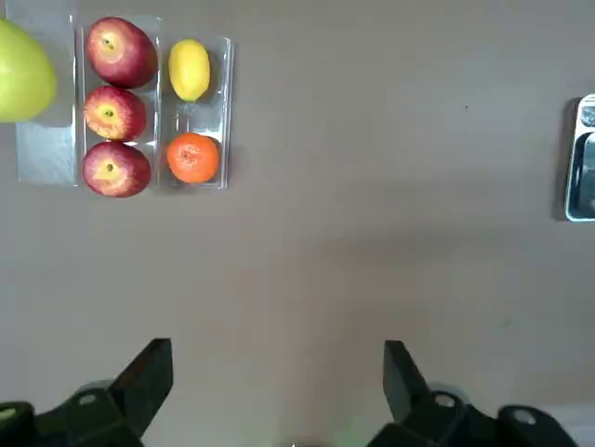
Is the gripper to the left of the big yellow-green fruit at pixel (x=28, y=74) in the image? Answer yes or no.
no
Along the viewing direction, how far away is the big yellow-green fruit at pixel (x=28, y=74)? Answer in cm.
38.9
